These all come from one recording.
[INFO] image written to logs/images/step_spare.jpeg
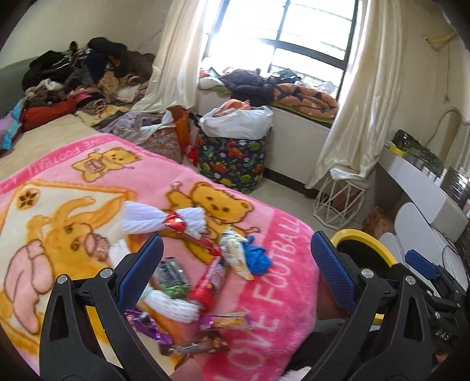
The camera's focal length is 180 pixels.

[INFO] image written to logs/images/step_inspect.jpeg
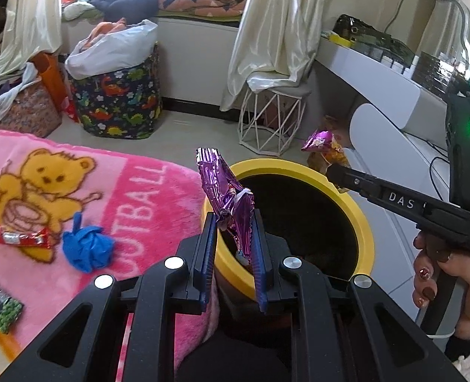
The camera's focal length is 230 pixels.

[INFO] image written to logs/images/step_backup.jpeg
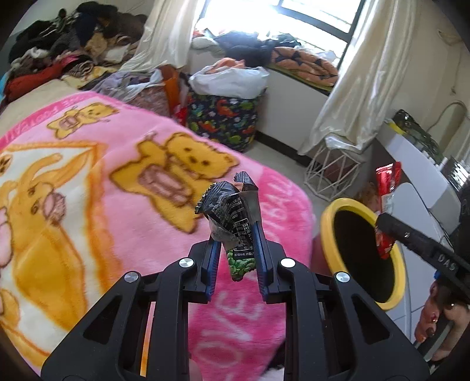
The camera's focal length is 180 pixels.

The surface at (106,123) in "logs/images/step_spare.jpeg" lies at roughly 1.156 m from the camera.
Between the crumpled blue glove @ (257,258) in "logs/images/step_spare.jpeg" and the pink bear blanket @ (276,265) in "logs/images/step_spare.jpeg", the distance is 0.055 m.
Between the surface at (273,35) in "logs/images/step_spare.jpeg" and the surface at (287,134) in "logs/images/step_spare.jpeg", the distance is 1.457 m.
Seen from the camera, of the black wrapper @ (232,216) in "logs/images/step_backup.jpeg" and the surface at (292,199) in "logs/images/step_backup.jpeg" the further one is the surface at (292,199) in "logs/images/step_backup.jpeg".
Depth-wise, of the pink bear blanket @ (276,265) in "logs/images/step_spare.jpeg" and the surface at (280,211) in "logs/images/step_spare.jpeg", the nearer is the pink bear blanket @ (276,265) in "logs/images/step_spare.jpeg".
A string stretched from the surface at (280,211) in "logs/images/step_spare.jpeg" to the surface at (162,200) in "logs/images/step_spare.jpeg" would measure 0.283 m.
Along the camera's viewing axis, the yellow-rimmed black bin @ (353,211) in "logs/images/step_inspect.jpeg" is 0.364 m out.
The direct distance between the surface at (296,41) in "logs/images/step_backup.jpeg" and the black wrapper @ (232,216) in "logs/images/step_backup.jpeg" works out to 1.670 m.
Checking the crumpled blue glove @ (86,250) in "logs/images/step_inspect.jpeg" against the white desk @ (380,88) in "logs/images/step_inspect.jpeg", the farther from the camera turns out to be the white desk.
